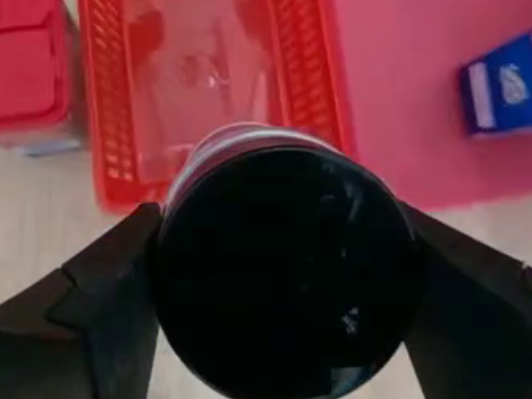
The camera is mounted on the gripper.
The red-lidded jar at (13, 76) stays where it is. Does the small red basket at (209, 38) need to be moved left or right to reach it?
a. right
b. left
b.

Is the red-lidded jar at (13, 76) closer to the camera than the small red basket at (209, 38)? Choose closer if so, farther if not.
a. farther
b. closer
b.

